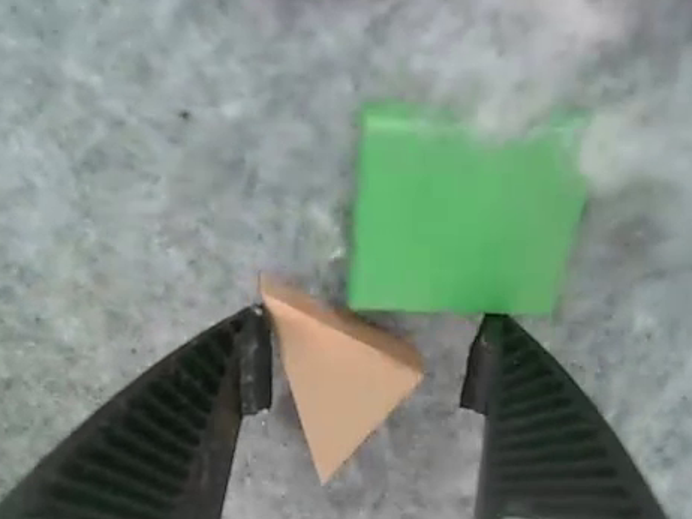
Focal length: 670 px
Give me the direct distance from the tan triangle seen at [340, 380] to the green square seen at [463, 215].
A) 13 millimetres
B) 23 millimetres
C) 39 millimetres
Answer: C) 39 millimetres
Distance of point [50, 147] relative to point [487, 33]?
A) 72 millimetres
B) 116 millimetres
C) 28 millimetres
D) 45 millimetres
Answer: A) 72 millimetres
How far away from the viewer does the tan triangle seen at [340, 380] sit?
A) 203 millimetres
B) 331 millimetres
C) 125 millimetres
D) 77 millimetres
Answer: C) 125 millimetres
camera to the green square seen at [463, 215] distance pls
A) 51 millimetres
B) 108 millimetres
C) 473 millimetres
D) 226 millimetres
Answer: B) 108 millimetres
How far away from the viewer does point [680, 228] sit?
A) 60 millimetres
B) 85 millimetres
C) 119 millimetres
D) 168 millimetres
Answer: C) 119 millimetres
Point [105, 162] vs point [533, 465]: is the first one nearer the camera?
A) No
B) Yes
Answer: A) No
